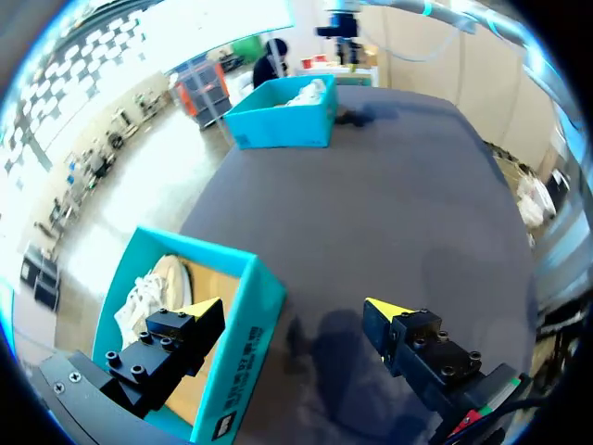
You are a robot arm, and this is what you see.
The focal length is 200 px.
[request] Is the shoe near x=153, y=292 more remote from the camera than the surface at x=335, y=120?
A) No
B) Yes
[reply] A
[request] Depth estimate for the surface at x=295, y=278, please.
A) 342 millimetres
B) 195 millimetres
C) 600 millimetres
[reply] A
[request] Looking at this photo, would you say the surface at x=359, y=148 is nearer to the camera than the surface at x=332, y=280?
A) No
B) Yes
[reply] A
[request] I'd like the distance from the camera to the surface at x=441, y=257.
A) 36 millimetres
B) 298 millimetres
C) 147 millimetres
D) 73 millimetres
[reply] B
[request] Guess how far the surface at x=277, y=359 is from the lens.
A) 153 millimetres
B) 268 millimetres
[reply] B
